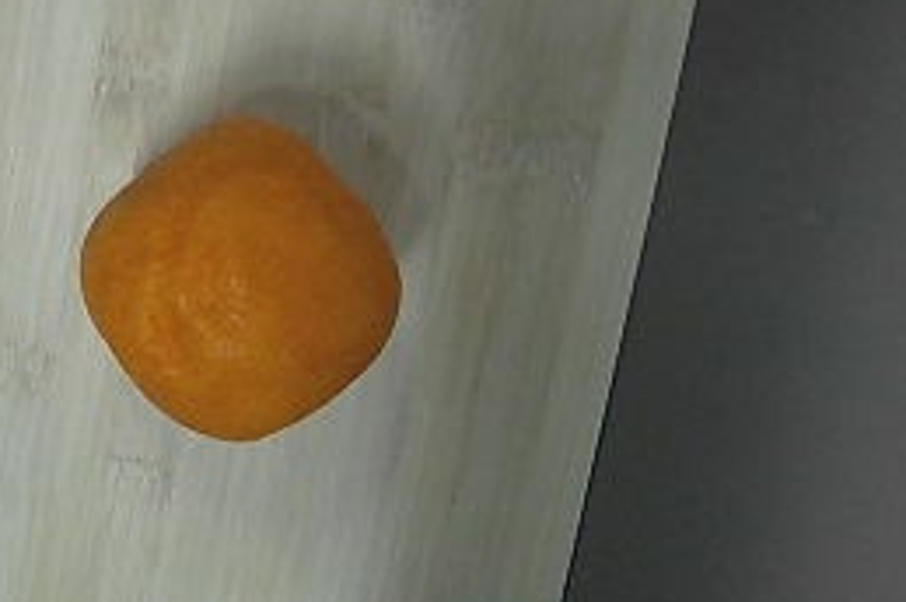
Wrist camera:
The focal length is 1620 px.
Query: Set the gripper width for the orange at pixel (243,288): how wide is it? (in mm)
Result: Approximately 68 mm.
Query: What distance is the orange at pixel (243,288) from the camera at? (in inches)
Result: 14.5 in or so.
